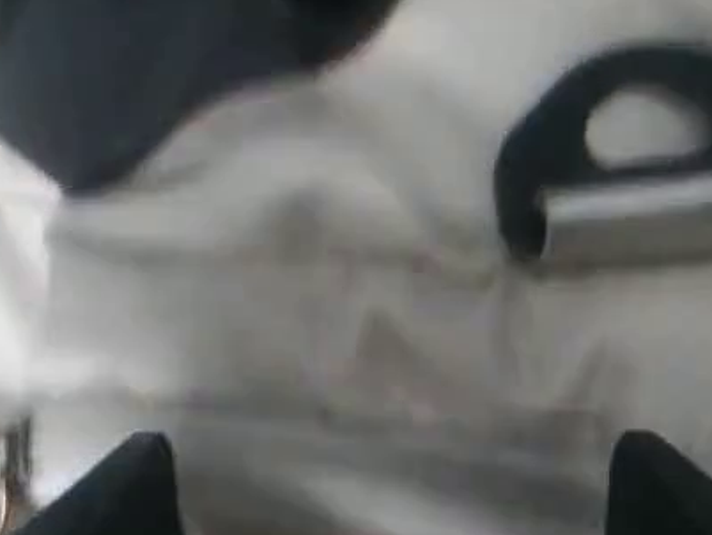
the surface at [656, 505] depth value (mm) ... 101
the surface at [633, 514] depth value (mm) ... 111
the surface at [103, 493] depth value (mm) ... 100
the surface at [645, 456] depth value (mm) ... 110
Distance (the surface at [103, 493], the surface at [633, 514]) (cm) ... 6.5
